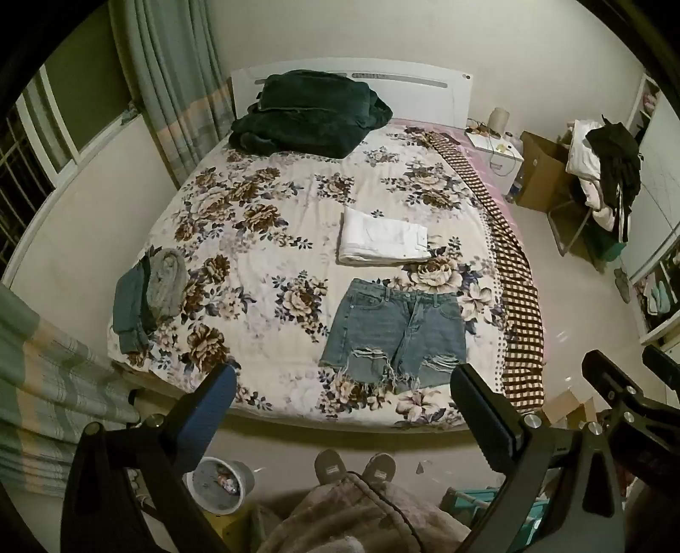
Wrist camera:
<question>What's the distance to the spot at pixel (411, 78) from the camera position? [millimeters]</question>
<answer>1462 millimeters</answer>
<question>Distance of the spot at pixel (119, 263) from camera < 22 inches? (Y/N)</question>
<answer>N</answer>
